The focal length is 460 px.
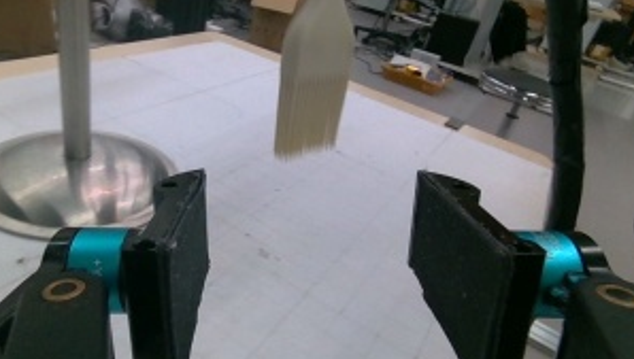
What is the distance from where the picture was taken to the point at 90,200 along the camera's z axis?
0.982ft

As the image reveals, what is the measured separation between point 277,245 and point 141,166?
4.97 inches

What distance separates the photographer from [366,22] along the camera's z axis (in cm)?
399.9

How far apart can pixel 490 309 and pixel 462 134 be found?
54.9 centimetres

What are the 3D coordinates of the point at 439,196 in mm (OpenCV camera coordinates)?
(24, 3, 97)

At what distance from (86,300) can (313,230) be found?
0.286 metres

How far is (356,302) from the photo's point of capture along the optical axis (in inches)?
11.44

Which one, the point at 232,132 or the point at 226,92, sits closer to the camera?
the point at 232,132

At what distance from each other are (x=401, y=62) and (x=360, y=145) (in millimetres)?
2534

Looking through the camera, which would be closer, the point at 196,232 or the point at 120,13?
the point at 196,232

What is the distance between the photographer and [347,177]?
0.430m

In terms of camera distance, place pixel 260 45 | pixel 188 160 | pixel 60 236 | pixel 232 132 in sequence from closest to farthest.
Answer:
pixel 60 236 < pixel 188 160 < pixel 232 132 < pixel 260 45

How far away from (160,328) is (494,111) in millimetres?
2939

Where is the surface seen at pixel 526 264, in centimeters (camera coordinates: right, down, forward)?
(3.1, 1.3, 7.3)

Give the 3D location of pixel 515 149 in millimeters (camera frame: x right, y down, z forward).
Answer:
(250, -38, 616)

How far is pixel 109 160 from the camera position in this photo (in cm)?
34.0

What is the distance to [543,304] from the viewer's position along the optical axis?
0.080 m

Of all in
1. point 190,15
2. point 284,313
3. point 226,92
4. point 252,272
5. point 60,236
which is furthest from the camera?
point 190,15

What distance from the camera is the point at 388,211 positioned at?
1.300 feet

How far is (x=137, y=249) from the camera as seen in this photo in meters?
0.071

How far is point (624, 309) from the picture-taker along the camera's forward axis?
0.218 feet

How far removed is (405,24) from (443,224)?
4137 millimetres

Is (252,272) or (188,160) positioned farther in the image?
(188,160)
